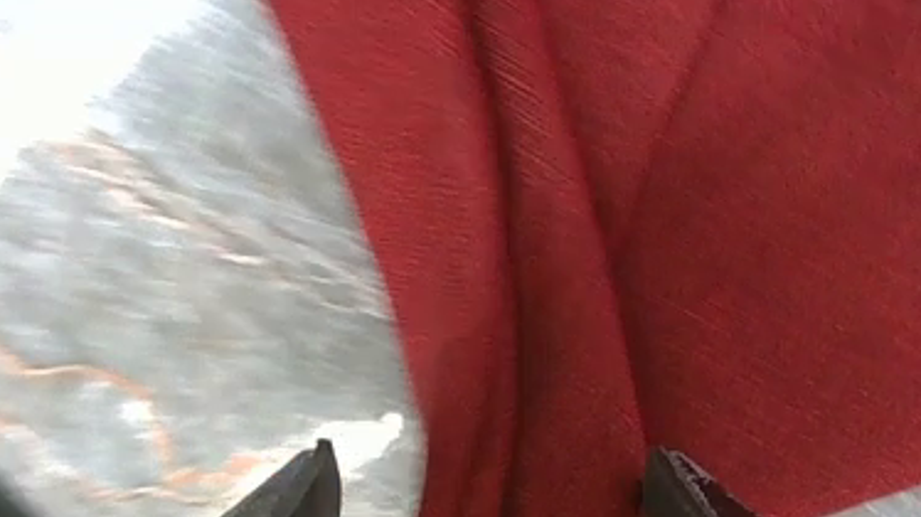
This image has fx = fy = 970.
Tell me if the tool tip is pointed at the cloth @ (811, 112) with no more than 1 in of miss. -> No.
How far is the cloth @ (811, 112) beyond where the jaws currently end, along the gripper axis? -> 0.061 m.
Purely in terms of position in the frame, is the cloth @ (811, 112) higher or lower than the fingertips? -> Higher.
